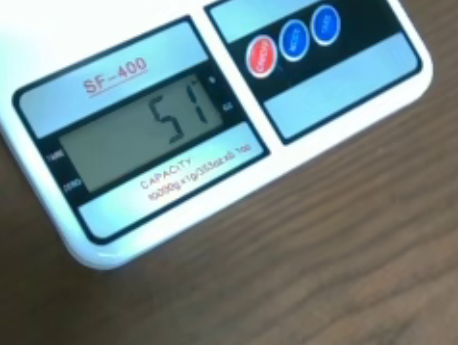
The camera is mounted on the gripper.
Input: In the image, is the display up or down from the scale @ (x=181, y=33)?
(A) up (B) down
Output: (B) down
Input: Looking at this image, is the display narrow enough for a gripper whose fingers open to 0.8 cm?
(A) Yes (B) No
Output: (B) No
